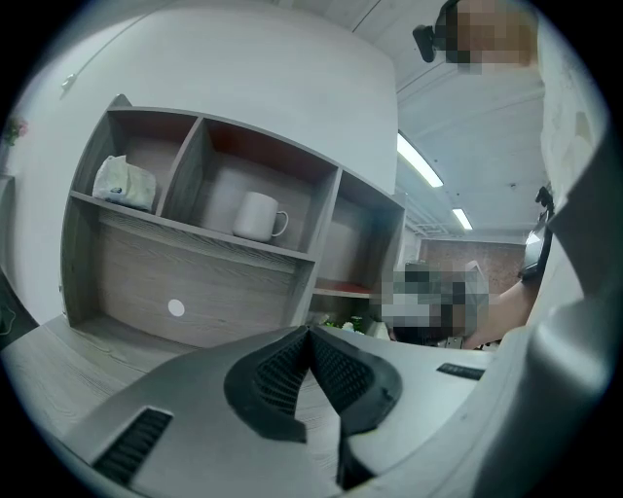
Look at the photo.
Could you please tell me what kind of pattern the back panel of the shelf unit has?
A wood-grain pattern
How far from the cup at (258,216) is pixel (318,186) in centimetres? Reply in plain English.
The distance from pixel (318,186) to the cup at (258,216) is 19.0 cm.
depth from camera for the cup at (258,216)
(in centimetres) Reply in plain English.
The cup at (258,216) appears at a camera distance of 28.3 cm.
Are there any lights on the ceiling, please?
Yes, there are lit ceiling lights.
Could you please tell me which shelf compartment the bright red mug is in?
The mug is white, not red; it's in the upper middle compartment.
